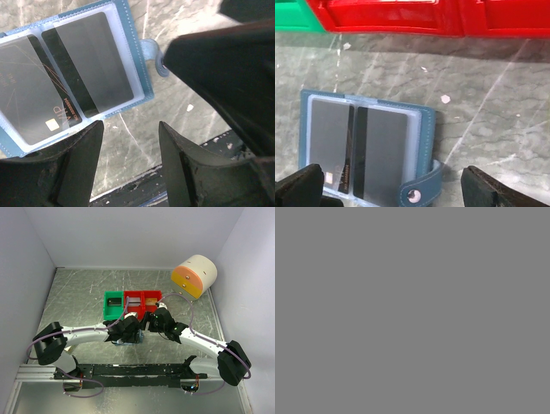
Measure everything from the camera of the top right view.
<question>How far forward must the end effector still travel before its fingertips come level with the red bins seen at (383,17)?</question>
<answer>10.7 cm</answer>
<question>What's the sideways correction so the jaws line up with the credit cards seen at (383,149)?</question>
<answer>left by 1.4 cm</answer>
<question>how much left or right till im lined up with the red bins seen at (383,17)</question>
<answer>left by 1.1 cm</answer>
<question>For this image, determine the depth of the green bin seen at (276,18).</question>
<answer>25.6 cm</answer>
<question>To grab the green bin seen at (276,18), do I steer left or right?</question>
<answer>left</answer>
